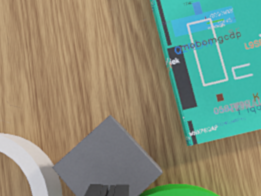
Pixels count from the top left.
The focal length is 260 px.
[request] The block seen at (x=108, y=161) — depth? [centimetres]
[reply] 13.4 cm
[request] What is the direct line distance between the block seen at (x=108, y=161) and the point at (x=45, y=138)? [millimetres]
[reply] 69 mm
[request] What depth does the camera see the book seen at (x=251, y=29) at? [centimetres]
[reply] 17.3 cm
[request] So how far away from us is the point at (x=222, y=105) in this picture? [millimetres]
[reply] 164 mm
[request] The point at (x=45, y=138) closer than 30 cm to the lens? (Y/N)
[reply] Y
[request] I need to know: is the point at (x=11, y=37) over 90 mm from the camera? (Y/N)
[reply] Y
